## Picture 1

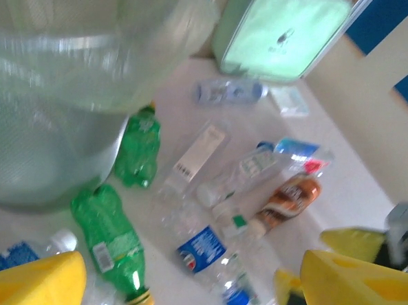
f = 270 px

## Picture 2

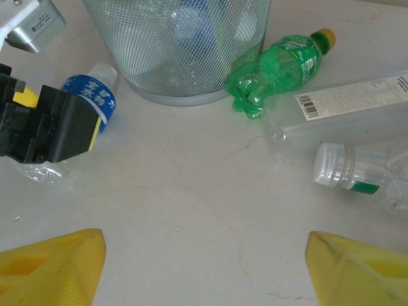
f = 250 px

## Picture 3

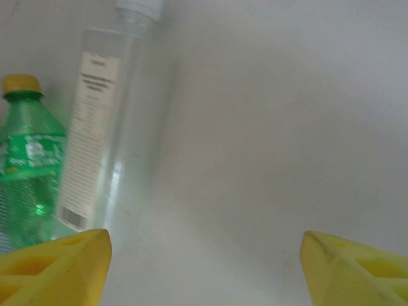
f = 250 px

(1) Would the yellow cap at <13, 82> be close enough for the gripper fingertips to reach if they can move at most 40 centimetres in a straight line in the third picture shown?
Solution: yes
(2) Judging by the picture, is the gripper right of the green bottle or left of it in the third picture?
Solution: right
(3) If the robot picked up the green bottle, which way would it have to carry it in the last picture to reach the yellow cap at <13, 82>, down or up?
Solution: up
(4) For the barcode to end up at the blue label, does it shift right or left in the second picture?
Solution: left
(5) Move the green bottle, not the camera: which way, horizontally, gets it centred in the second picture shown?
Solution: left
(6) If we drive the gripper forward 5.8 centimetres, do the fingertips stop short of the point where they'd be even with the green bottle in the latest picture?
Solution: yes
